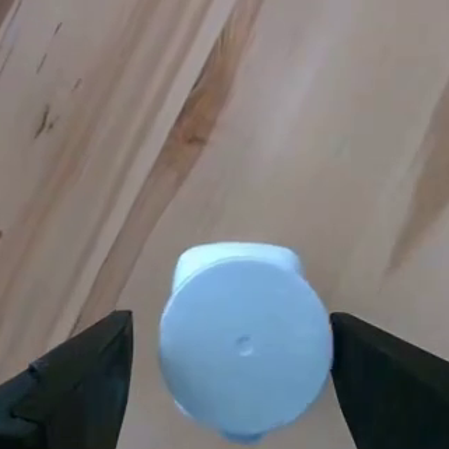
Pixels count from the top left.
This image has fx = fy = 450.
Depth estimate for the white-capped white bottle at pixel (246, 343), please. It's about 9.8 cm away.
